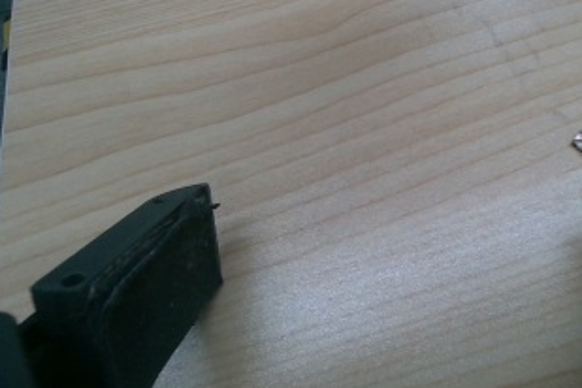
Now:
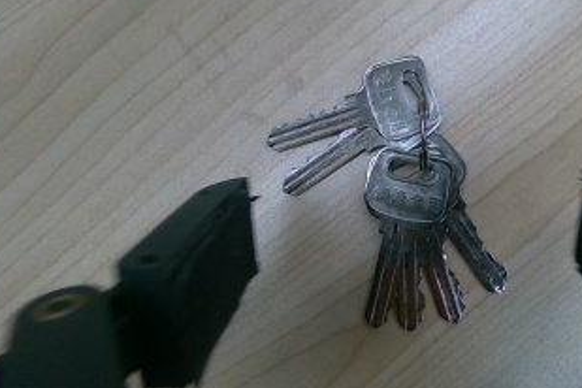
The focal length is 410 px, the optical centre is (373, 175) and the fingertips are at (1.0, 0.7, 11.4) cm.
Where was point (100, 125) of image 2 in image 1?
[393, 78]
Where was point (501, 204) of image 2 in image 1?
out of view
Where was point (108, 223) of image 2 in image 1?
[369, 168]
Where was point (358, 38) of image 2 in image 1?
out of view
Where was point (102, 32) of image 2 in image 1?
[419, 10]
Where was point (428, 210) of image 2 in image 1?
out of view
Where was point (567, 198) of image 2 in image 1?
out of view
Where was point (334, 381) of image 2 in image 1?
out of view
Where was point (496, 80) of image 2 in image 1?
out of view
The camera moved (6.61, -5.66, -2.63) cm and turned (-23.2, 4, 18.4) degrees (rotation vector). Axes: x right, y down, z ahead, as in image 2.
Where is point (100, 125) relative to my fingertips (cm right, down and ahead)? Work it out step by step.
Same point in image 1: (393, 78)
Lens distortion: small
Corrected for the turn = (393, 78) rotated by (23.2, -4, -18.4) degrees = (297, -122)
Parallax in y = -122 - 125 = -247 px
Pixels from centre = -122 - 175 = -297 px
Depth = (focal length * move down - pixels from centre * move ahead) / parallax = (410 * (-5.66) - (-297) * (-2.63)) / (-247) = (-2320.6 - 781.11) / (-247) = -3101.71 / (-247) = 12.6 cm
Right of the camera = (x - centre x) * depth / focal length = (100 - 373) * 12.6 / 410 = -8.4 cm
Down from the camera = (y - centre y) * depth / focal length = (125 - 175) * 12.6 / 410 = -1.5 cm
From the fingertips = (right, down, depth) - fingertips = (-8.4, -1.5, 12.6) - (1.0, 0.7, 11.4) = (-9.4, -2.2, 1.2) cm
Between the fingers? no
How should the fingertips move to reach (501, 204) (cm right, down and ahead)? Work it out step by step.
Same point in image 1: out of view, so can't triangulate
Depth by eye: about 12.2 cm
Right of the camera = (x - centre x) * depth / focal length = (501 - 373) * 12.2 / 410 = 3.8 cm
Down from the camera = (y - centre y) * depth / focal length = (204 - 175) * 12.2 / 410 = 0.9 cm
From the fingertips = (right, down, depth) - fingertips = (3.8, 0.9, 12.2) - (1.0, 0.7, 11.4) = (2.8, 0.2, 0.8) cm
Between the fingers? maybe
